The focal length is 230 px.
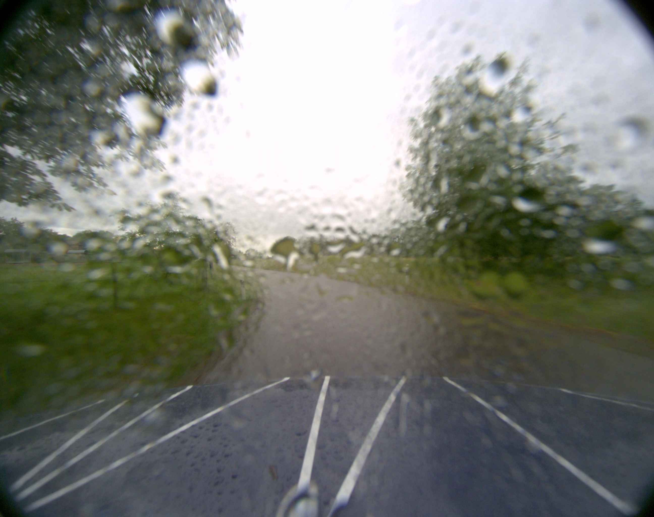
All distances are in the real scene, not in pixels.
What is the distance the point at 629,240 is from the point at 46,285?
26618mm

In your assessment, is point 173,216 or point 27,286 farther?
point 27,286

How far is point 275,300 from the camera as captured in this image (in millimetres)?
9400

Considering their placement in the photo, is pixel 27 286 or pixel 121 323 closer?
pixel 121 323

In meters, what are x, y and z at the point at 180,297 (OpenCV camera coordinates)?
(-4.97, 1.22, 7.70)

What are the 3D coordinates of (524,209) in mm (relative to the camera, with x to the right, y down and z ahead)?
(8191, -2164, 9583)

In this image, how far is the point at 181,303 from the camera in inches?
292

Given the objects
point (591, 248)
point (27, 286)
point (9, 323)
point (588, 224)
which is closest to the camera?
point (9, 323)

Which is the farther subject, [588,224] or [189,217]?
[189,217]

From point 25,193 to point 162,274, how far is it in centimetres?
612

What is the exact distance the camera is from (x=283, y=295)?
10.4 metres

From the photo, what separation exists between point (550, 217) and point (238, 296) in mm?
12803

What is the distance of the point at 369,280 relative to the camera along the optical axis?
12.8 m

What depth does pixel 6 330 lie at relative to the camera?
4.61 metres

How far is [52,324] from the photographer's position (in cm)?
512

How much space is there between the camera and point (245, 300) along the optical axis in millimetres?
8382

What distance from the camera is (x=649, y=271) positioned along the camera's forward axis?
8907 mm

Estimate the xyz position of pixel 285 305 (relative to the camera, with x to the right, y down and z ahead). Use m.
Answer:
(-1.55, 1.61, 8.31)

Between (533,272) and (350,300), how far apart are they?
8003 millimetres

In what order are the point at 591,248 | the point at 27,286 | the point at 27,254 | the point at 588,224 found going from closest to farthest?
the point at 588,224 → the point at 591,248 → the point at 27,286 → the point at 27,254

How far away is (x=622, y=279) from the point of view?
8486mm

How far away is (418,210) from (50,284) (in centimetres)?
2067

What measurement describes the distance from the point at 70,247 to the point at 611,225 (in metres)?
86.2
